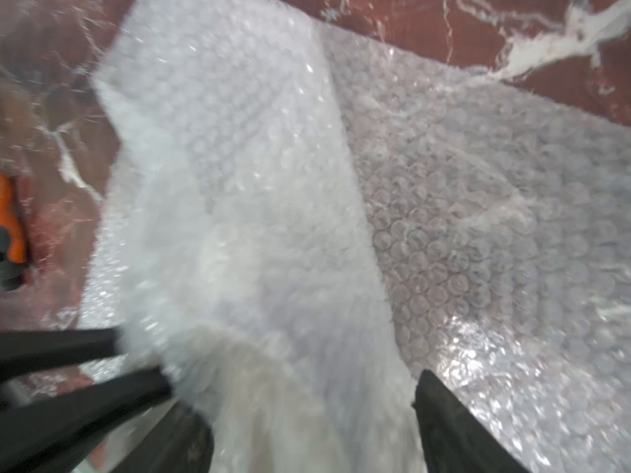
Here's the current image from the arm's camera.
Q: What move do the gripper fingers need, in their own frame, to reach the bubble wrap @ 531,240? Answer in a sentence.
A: Reaching the bubble wrap @ 531,240 means the fingers travel 99 mm right, 30 mm up and 46 mm forward.
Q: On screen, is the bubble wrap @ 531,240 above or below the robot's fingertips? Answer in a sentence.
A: The bubble wrap @ 531,240 appears above the robot's fingertips in the picture.
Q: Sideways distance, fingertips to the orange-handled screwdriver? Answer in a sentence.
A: The side offset from the fingertips to the orange-handled screwdriver works out to 308 mm left.
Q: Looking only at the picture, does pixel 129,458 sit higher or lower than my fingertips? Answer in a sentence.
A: In the picture, pixel 129,458 appears lower than the fingertips.
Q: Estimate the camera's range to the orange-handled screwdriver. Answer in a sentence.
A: The depth of the orange-handled screwdriver is 258 mm.
